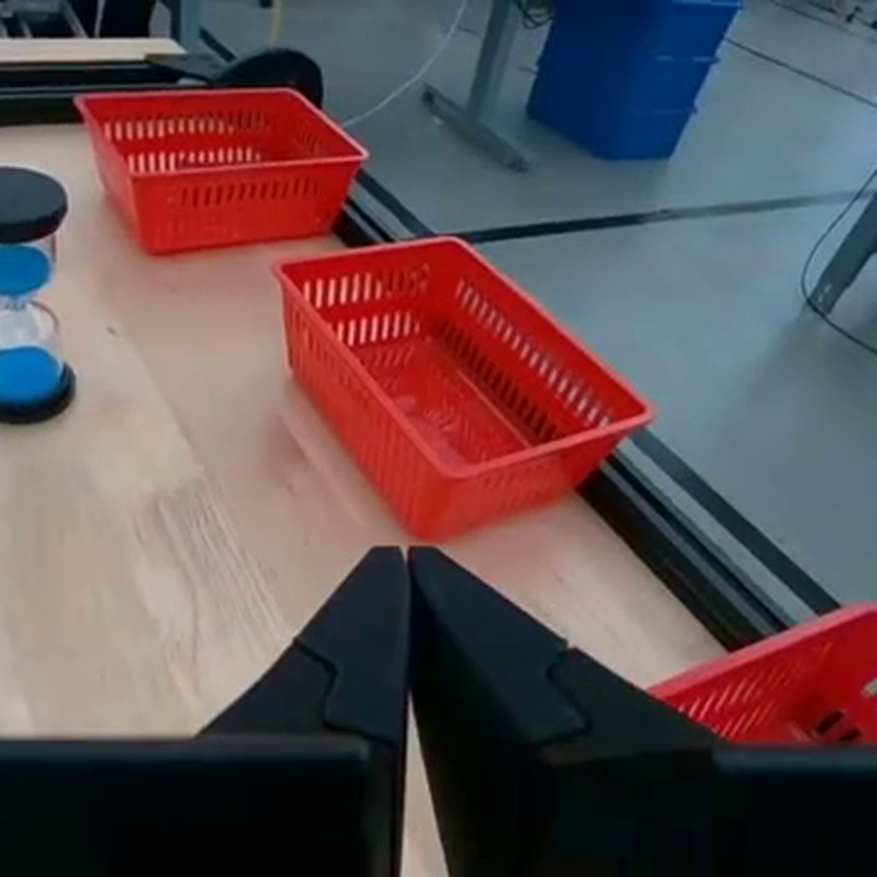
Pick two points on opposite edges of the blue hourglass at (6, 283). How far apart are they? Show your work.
True span ≈ 10.5 cm
Edge pixels: (2, 170), (12, 423)
Span in the image = √((12 − 2)² + (423 − 170)²) = 253 px
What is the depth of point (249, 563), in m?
0.31
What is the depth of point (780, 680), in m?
0.26
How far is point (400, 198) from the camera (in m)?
2.39
